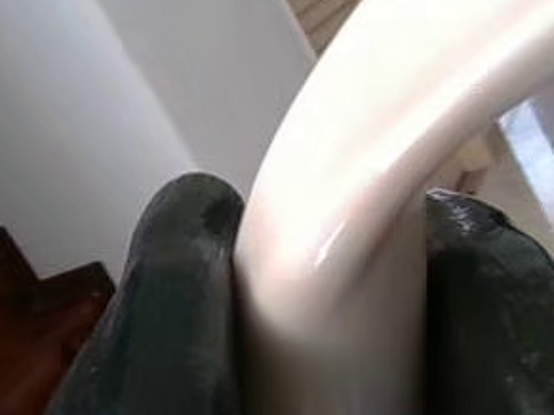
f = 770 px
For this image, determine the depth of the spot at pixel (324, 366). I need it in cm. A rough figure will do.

About 7 centimetres.

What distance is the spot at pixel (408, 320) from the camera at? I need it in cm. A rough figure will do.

Roughly 7 centimetres.

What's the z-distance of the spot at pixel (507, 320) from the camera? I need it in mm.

Roughly 65 millimetres.

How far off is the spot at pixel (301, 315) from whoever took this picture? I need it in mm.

I'd estimate 67 millimetres.

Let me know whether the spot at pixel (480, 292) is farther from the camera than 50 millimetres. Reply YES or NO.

YES

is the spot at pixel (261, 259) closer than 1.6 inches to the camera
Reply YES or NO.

NO

